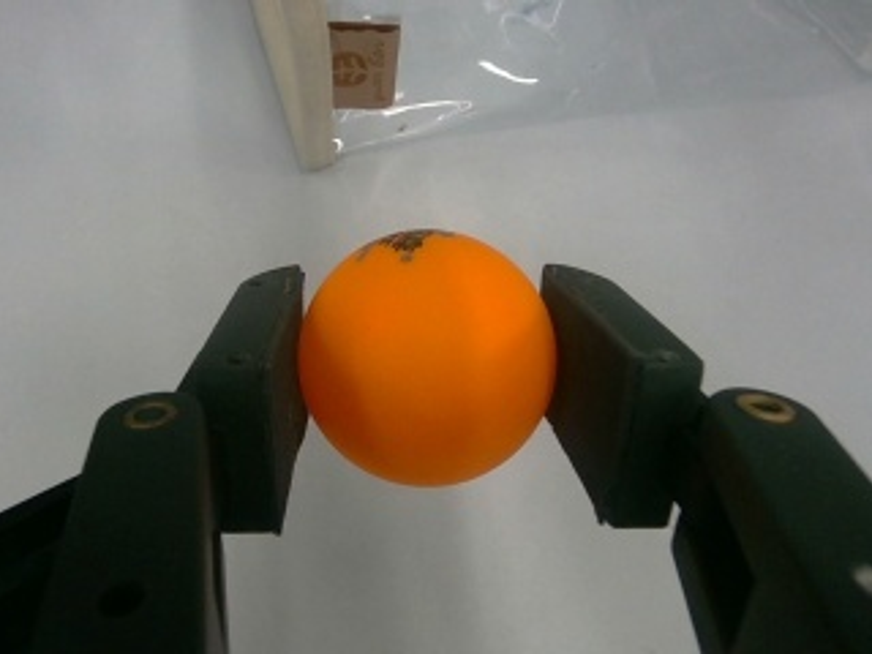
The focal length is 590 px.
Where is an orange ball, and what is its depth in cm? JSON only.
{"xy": [426, 358], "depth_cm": 8.6}
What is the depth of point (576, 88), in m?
0.198
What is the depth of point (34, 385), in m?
0.190
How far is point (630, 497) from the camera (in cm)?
8.2
